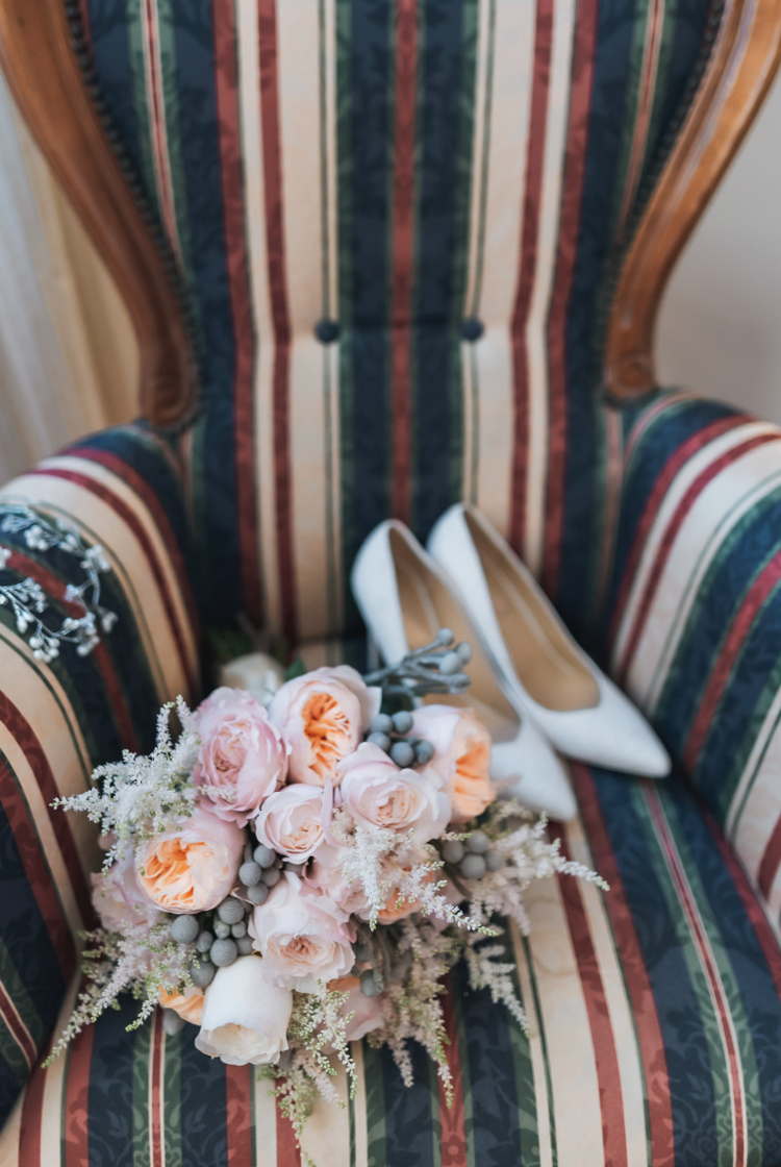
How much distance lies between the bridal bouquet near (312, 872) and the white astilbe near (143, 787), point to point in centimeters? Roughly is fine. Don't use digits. Nine centimetres.
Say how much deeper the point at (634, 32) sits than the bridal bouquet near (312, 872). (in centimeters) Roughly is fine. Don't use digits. Fifteen centimetres.
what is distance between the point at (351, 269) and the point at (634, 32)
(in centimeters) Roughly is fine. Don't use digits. Twenty-four centimetres.
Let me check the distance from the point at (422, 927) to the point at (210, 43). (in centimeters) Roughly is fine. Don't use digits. Fifty-four centimetres.
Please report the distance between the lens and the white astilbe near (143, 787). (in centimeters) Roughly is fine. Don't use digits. Forty-seven centimetres.
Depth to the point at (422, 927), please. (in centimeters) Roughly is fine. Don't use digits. Fifty-two centimetres.
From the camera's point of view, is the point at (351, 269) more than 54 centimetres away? Yes.
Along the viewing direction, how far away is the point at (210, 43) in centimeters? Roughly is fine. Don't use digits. Sixty-two centimetres.
